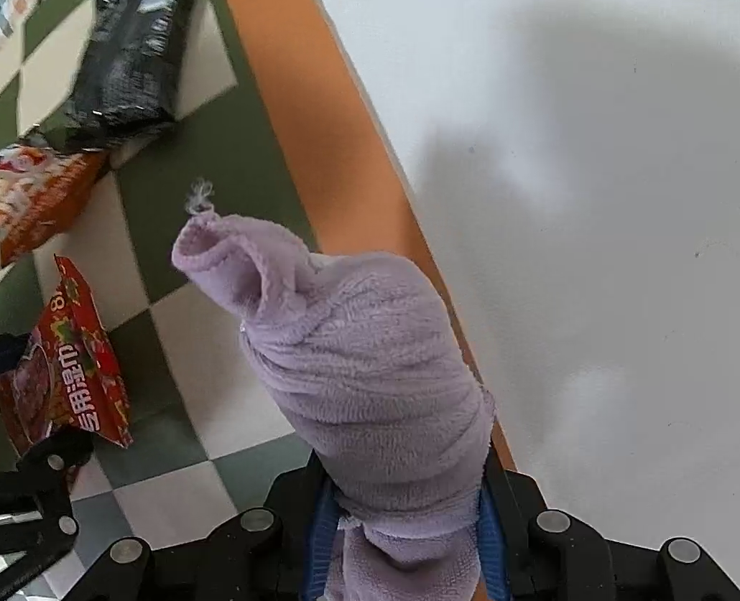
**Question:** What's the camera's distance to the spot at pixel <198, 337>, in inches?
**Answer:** 6.4 inches

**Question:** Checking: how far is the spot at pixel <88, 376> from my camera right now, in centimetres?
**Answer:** 15.7 centimetres

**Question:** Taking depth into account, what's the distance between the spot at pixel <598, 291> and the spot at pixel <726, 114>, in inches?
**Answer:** 3.7 inches

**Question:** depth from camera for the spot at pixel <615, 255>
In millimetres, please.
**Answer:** 131 millimetres

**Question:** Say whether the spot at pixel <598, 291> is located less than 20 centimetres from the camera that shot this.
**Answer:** yes

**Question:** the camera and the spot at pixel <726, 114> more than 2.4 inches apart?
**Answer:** yes

